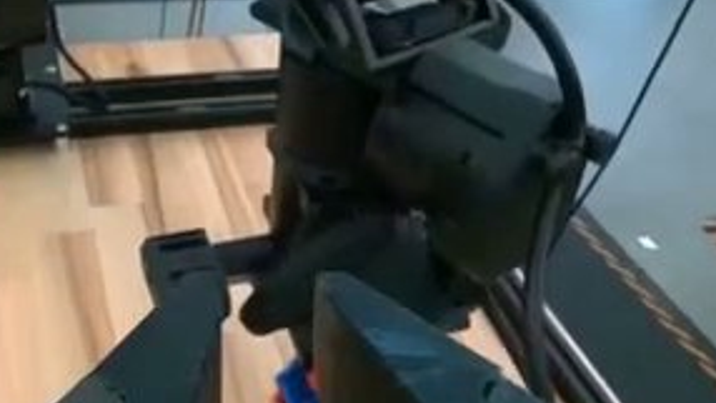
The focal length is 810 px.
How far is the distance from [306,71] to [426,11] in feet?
0.172

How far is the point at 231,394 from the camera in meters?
0.545

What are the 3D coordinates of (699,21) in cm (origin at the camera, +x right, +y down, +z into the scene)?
(126.9, -69.2, 335.8)

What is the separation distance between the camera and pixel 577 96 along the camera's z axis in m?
0.290

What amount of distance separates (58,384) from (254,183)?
272 millimetres

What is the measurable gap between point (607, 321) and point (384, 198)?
1.672 metres

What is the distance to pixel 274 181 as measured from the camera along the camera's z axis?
1.233 ft

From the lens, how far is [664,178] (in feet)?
8.002

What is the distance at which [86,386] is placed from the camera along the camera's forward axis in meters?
0.068

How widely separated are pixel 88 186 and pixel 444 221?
0.454 meters

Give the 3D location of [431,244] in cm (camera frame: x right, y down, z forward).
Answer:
(2.8, 1.7, 35.0)

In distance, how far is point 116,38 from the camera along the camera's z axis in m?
2.477

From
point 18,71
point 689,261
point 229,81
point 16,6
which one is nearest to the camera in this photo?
point 16,6

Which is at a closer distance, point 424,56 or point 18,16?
point 424,56

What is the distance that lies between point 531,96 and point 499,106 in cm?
1.1

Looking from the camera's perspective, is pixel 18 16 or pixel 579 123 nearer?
pixel 579 123

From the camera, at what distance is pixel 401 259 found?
357 mm

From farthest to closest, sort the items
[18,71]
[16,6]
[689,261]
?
[689,261], [18,71], [16,6]

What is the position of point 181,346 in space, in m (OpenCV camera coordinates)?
(-0.018, 0.014, 0.080)

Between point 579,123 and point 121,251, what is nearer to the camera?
point 579,123

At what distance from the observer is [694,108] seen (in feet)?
9.199

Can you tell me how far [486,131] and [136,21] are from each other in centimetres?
249.8

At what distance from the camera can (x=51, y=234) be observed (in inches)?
24.60
